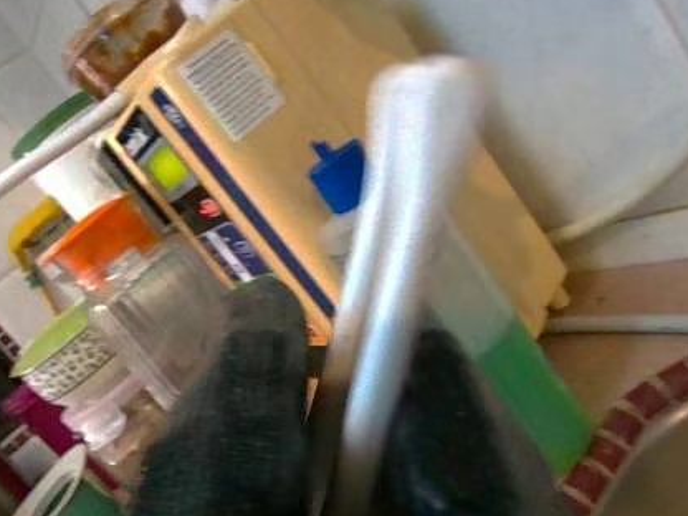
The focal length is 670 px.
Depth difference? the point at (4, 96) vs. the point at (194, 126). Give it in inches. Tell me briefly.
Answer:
My estimate is 21 inches.
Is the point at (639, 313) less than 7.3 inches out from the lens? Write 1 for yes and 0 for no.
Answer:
0
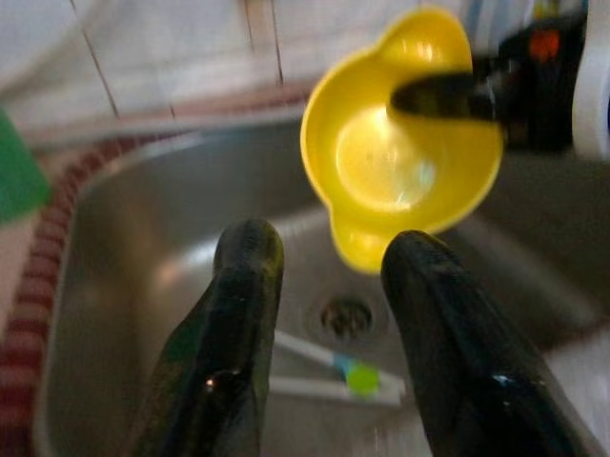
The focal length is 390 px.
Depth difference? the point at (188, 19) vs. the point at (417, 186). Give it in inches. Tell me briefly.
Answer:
My estimate is 5 inches.
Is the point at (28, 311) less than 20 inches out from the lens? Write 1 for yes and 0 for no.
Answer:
1
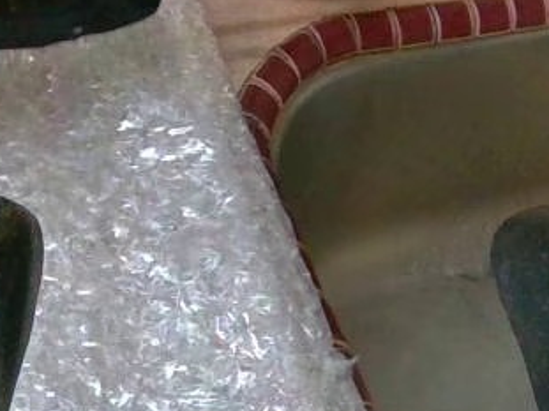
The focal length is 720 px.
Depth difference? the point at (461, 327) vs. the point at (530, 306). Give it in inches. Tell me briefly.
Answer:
My estimate is 12 inches.
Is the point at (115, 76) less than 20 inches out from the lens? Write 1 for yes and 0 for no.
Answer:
1
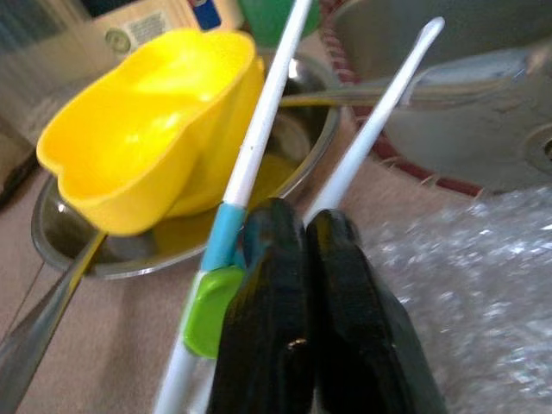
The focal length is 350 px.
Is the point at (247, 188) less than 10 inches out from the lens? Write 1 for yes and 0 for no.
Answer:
1
